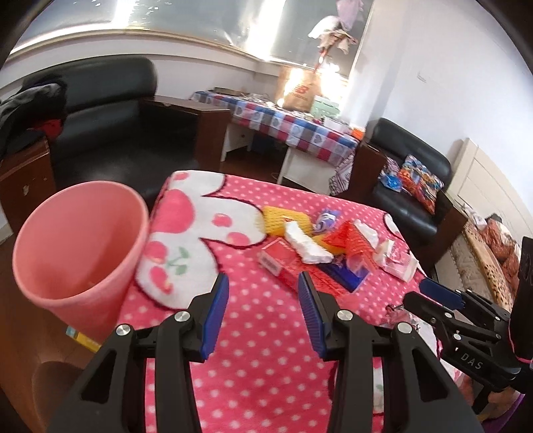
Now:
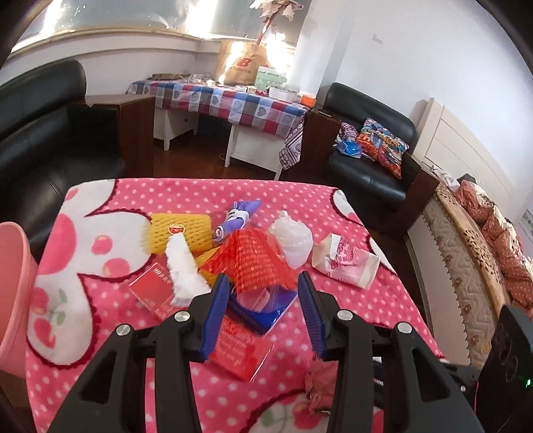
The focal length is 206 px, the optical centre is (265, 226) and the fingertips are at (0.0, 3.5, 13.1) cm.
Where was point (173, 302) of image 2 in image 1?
[303, 260]
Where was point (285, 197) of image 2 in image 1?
[353, 212]
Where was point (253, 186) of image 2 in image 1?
[331, 201]
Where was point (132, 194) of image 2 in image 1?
[241, 188]
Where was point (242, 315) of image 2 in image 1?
[337, 280]
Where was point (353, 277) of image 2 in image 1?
[400, 273]
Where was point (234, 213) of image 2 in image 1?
[326, 215]
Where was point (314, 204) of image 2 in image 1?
[372, 221]
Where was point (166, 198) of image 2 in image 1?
[270, 197]
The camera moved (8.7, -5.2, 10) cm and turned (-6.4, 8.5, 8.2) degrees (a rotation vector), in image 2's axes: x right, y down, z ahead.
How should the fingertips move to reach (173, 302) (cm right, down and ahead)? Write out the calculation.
Same point in image 1: (303, 260)
Lens distortion: too large to triangulate
Estimated depth ≈ 14.2 cm
Right of the camera ≈ -7.2 cm
Down from the camera ≈ 6.0 cm
Offset = (right, down, depth) − fingertips = (-7.2, 6.0, 14.2) − (0.0, 3.5, 13.1) = (-7.2, 2.5, 1.1) cm
Between the fingers? no
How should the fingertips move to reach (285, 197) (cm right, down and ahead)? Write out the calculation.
Same point in image 1: (353, 212)
Lens distortion: too large to triangulate
Estimated depth ≈ 34.3 cm
Right of the camera ≈ 3.5 cm
Down from the camera ≈ -4.8 cm
Offset = (right, down, depth) − fingertips = (3.5, -4.8, 34.3) − (0.0, 3.5, 13.1) = (3.5, -8.3, 21.2) cm
Between the fingers? no
